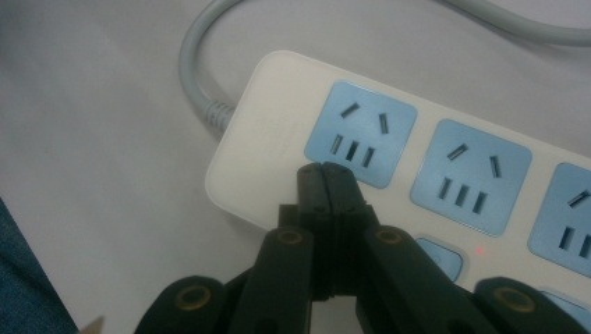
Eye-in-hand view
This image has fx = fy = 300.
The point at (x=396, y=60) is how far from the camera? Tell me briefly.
It's roughly 148 millimetres from the lens.
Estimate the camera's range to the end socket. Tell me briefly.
115 millimetres.
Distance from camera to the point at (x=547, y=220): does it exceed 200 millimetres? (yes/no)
no
